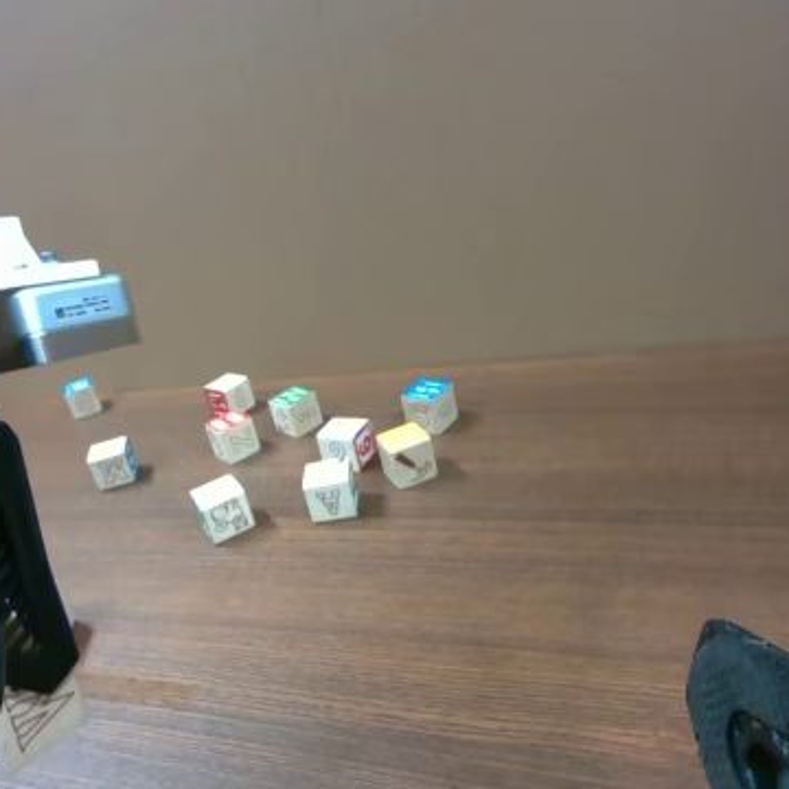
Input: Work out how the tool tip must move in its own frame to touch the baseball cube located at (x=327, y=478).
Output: Left 15 millimeters, down 167 millimeters, forward 318 millimeters.
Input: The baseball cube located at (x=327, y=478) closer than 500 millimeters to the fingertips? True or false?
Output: True.
